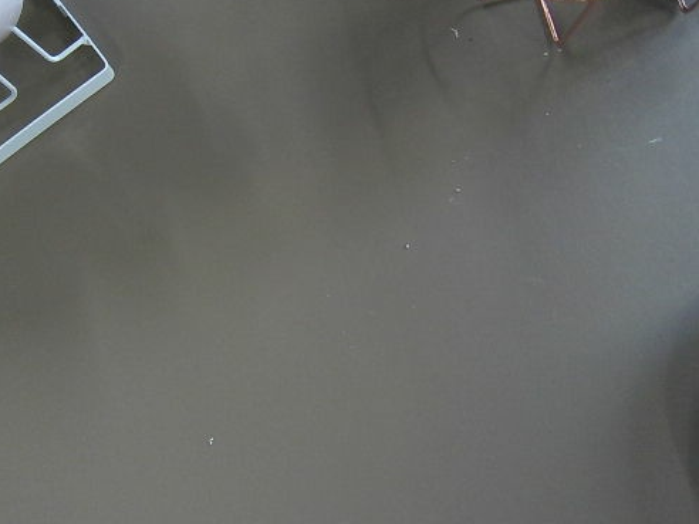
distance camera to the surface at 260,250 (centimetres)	42
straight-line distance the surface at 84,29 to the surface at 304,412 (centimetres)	29
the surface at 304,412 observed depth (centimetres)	40
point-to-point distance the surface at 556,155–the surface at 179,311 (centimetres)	26
